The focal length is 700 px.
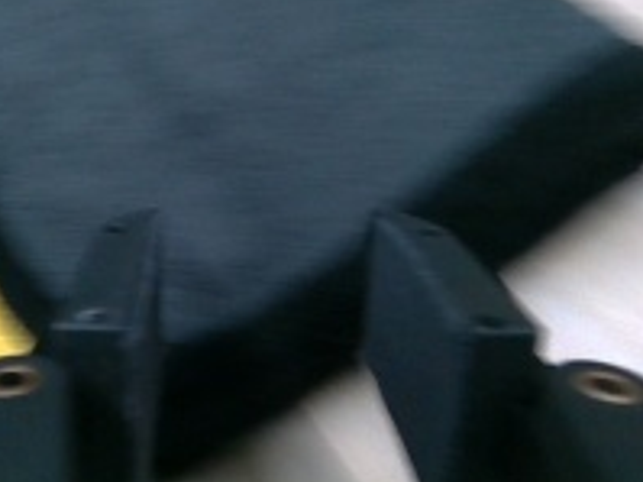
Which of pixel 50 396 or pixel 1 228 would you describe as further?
pixel 1 228

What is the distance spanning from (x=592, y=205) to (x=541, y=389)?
95 millimetres

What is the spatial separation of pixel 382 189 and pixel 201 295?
40mm

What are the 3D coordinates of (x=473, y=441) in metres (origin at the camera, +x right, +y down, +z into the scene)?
(0.014, 0.020, 0.073)

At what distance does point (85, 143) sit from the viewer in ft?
0.478

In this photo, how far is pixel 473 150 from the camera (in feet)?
0.463

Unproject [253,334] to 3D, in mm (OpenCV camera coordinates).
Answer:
(-10, 14, 103)

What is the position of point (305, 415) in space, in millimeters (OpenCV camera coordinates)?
(-3, 30, 122)

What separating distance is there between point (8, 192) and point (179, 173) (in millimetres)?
36

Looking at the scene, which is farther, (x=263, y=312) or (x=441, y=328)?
(x=263, y=312)

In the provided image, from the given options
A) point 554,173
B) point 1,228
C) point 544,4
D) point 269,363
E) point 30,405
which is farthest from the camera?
point 544,4

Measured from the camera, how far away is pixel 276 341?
0.104 meters

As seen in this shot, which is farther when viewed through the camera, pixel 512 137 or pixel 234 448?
pixel 512 137

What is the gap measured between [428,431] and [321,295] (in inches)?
1.46

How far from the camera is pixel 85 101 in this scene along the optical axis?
6.11 inches

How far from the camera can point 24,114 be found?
6.01 inches

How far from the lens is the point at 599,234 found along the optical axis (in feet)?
0.502

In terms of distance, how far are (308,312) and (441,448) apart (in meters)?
0.038

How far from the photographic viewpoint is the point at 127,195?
0.133 meters

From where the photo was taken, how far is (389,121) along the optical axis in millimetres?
149

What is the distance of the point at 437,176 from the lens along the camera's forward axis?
133 mm

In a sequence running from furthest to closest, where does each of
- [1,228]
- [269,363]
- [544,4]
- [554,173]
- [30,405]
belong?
1. [544,4]
2. [554,173]
3. [1,228]
4. [269,363]
5. [30,405]

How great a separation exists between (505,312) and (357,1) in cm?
12.4
